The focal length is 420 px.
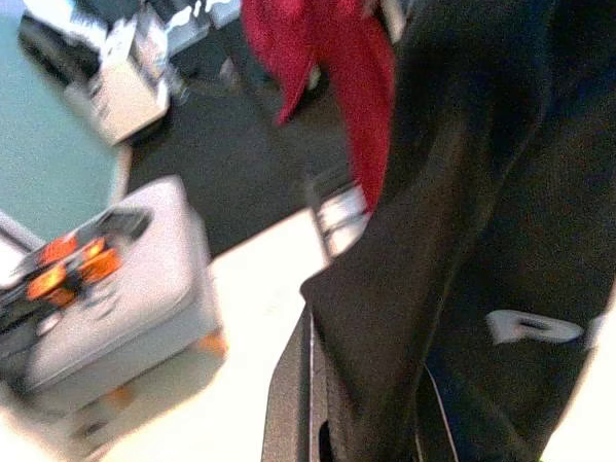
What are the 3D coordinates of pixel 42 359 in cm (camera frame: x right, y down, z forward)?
(-60.1, 29.1, 94.8)

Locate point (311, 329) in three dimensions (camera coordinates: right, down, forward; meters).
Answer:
(0.001, 0.019, 0.081)

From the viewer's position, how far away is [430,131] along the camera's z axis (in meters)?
0.073

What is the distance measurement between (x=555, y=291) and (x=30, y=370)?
1112 mm

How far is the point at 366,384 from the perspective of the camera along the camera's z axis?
0.068 metres

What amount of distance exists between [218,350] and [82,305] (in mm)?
369

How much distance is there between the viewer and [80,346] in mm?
941

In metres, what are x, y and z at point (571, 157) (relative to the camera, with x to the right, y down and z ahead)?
(0.058, -0.016, 0.091)

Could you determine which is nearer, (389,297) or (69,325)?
(389,297)

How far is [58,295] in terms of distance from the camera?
0.999 m

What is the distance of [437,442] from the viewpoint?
0.062 metres

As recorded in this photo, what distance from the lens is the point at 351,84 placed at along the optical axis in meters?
0.847

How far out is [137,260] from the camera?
103.9 cm

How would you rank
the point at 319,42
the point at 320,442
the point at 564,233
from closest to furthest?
the point at 320,442 → the point at 564,233 → the point at 319,42

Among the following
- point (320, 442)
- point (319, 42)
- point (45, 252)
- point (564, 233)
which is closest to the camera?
point (320, 442)

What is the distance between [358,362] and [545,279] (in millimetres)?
69

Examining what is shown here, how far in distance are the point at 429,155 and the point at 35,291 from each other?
113.0 centimetres

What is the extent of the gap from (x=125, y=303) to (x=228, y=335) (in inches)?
13.96

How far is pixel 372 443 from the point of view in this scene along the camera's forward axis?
0.211 ft

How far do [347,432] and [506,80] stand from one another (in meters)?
0.062

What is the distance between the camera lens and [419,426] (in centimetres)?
6.3

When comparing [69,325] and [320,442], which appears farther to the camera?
[69,325]

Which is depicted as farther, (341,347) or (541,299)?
(541,299)
